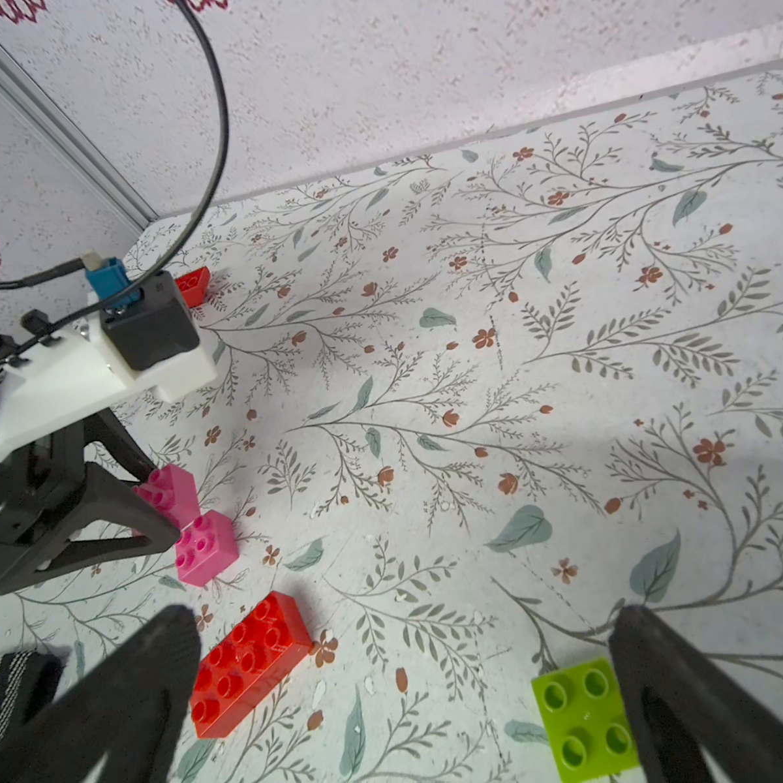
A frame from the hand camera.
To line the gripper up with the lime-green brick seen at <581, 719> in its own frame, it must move 9.0 cm down.
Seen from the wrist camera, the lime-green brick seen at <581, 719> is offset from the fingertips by 6.5 cm to the right.
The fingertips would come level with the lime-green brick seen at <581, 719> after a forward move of 3.2 cm.
